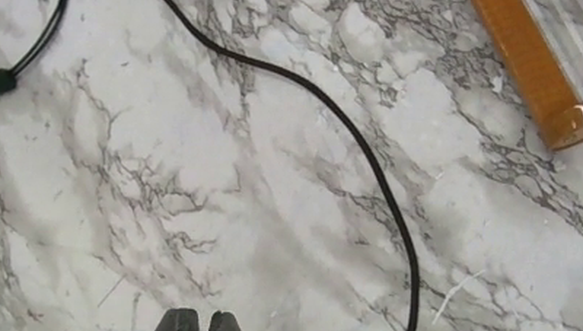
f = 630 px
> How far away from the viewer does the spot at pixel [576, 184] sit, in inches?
The z-distance from the camera to the spot at pixel [576, 184] is 13.4 inches.
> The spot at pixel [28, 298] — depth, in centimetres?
The z-distance from the camera to the spot at pixel [28, 298] is 43.3 centimetres.
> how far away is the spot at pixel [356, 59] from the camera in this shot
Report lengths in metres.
The camera is separated from the spot at pixel [356, 59] by 0.391 metres.
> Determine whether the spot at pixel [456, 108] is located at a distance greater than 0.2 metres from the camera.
yes
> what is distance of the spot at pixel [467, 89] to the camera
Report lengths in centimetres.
The spot at pixel [467, 89] lies at roughly 36.7 centimetres from the camera.
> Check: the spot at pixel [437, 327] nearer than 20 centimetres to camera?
no
